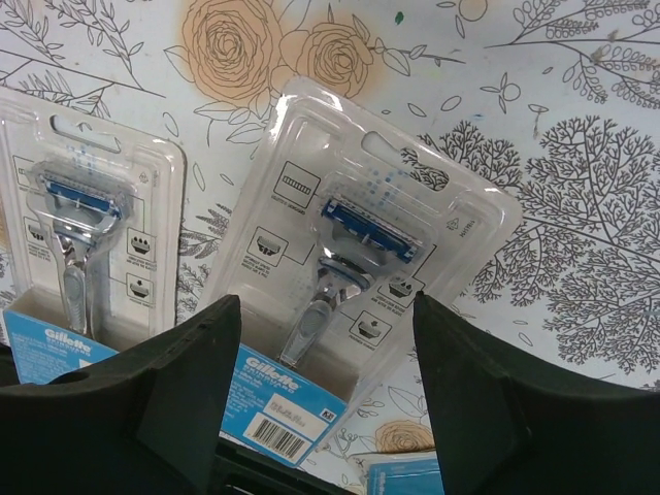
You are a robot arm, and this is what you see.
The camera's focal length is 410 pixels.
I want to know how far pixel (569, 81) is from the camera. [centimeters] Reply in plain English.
Relative to the camera, pixel (569, 81) sits at a depth of 13.2cm.
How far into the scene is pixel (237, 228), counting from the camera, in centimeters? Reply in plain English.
From the viewpoint of this photo, pixel (237, 228) is 18.6cm away.
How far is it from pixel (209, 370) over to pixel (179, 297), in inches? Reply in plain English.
Taking depth into account, pixel (209, 370) and pixel (179, 297) are 4.7in apart.
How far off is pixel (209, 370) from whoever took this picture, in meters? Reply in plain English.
The camera is separated from pixel (209, 370) by 0.111m.
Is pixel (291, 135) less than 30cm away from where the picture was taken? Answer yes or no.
Yes.
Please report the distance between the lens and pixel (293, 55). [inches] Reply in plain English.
The depth of pixel (293, 55) is 5.9in.
